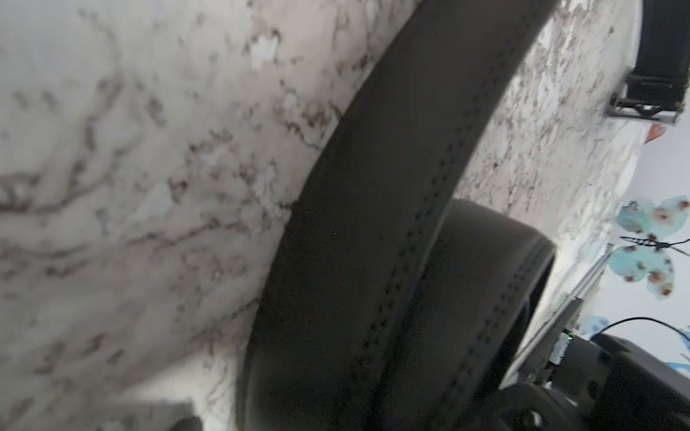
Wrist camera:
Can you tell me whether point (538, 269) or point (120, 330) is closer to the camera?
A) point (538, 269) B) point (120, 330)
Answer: B
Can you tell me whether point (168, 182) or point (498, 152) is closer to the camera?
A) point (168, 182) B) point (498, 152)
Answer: A
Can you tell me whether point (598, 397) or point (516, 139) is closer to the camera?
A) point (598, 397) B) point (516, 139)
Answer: A
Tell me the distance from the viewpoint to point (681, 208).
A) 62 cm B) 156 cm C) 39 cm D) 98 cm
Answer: A
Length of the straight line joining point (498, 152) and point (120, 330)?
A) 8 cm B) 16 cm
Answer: B
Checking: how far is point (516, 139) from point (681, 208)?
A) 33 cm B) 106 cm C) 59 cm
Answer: C
